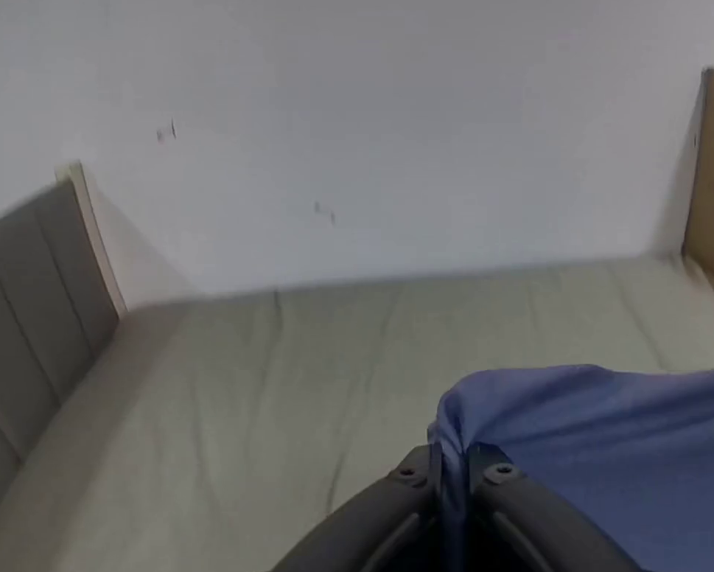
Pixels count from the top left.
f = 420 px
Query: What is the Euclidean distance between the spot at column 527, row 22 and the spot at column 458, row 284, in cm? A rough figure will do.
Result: I get 59 cm.
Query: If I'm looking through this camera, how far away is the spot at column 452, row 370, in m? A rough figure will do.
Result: 0.66 m.
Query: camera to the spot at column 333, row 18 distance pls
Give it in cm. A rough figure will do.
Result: 73 cm or so.
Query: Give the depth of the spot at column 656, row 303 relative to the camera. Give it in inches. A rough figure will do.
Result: About 28 in from the camera.
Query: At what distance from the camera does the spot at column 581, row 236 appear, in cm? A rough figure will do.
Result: Roughly 90 cm.
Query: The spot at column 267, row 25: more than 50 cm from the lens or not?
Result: Yep.
